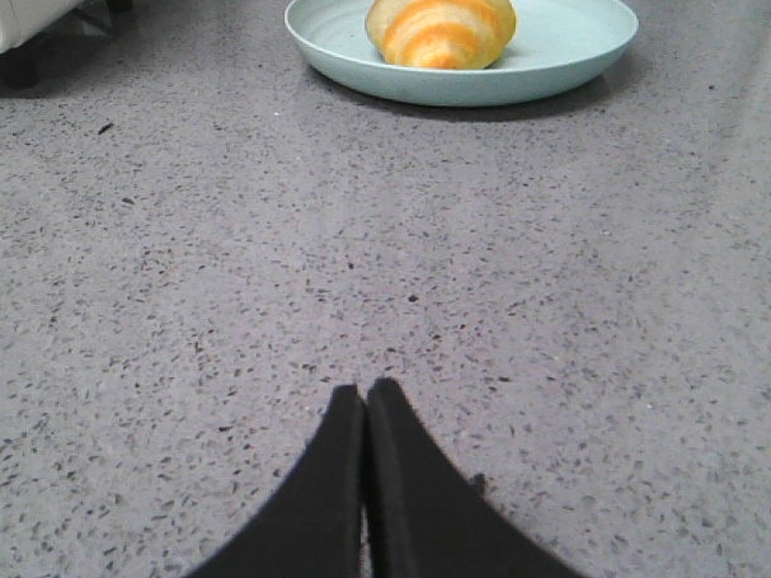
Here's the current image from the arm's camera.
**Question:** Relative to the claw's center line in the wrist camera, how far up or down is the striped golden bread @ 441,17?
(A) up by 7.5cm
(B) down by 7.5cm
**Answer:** (A)

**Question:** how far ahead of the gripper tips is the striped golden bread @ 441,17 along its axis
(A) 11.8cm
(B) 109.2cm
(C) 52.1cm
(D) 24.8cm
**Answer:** (D)

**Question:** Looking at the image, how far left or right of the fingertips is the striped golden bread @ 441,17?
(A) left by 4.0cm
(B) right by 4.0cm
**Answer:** (B)

